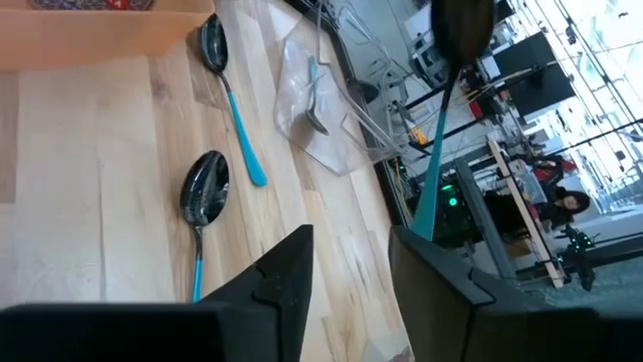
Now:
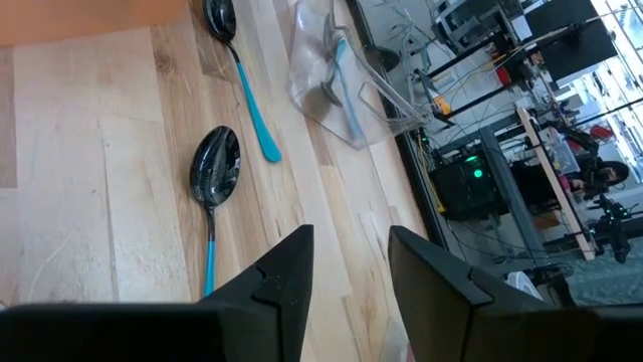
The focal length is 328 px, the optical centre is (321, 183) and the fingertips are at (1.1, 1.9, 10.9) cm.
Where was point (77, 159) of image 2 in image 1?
[74, 177]
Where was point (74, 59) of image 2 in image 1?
[75, 85]
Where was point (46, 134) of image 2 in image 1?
[46, 152]
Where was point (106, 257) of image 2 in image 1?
[97, 274]
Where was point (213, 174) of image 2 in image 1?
[203, 195]
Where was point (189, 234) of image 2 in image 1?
[177, 253]
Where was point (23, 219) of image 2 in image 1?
[19, 234]
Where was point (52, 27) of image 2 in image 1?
[58, 55]
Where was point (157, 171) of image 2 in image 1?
[149, 191]
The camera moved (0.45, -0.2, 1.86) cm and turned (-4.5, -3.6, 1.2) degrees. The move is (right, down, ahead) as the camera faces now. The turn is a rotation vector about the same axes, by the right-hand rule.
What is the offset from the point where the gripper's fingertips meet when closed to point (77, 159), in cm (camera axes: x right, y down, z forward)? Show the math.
Match in image 1: (74, 177)
Lens distortion: small
Corrected for the turn = (74, 177) rotated by (4.5, 3.6, -1.2) degrees = (104, 157)
Parallax in x = 104 - 77 = 27 px
Pixels from centre = 104 - 321 = -217 px
Depth = (focal length · move right - pixels from centre · move ahead) / parallax = (328 · 0.45 - (-217) · 1.86) / 27 = (147.6 - (-403.62)) / 27 = 551.22 / 27 = 20.4 cm
Right of the camera = (x - centre x) · depth / focal length = (77 - 321) · 20.4 / 328 = -15.2 cm
Down from the camera = (y - centre y) · depth / focal length = (159 - 183) · 20.4 / 328 = -1.5 cm
From the fingertips = (right, down, depth) - fingertips = (-15.2, -1.5, 20.4) - (1.1, 1.9, 10.9) = (-16.3, -3.4, 9.5) cm
Would closing now pinch that exact spot? no
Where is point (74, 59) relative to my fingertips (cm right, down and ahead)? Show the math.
Match in image 1: (75, 85)
Lens distortion: small
Corrected for the turn = (75, 85) rotated by (4.5, 3.6, -1.2) degrees = (98, 66)
Parallax in x = 98 - 74 = 24 px
Pixels from centre = 98 - 321 = -223 px
Depth = (focal length · move right - pixels from centre · move ahead) / parallax = (328 · 0.45 - (-223) · 1.86) / 24 = (147.6 - (-414.78)) / 24 = 562.38 / 24 = 23.4 cm
Right of the camera ≈ -17.8 cm
Down from the camera ≈ -9.0 cm
From the fingertips = (right, down, depth) - fingertips = (-17.8, -9.0, 23.4) - (1.1, 1.9, 10.9) = (-18.9, -10.9, 12.5) cm
Would closing now pinch that exact spot? no
